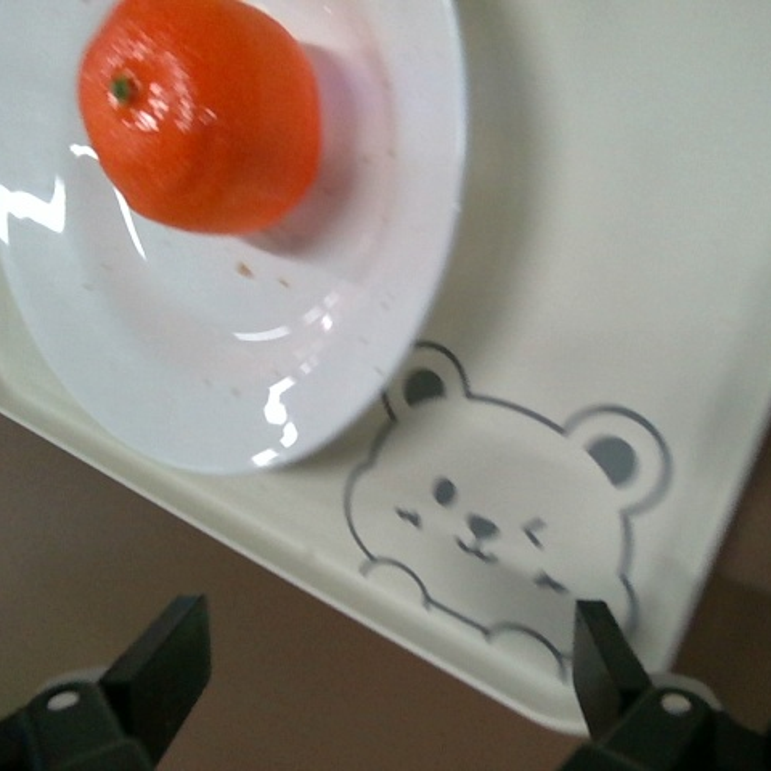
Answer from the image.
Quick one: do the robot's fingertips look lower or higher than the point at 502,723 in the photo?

higher

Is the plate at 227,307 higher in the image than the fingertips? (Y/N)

Y

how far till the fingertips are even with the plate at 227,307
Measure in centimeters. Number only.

8.7

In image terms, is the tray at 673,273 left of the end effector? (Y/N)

N

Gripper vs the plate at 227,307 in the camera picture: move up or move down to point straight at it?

up

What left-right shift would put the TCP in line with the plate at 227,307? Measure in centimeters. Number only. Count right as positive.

-7.0

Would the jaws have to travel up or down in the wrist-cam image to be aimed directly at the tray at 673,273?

up

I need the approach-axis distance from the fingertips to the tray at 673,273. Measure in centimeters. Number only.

2.3

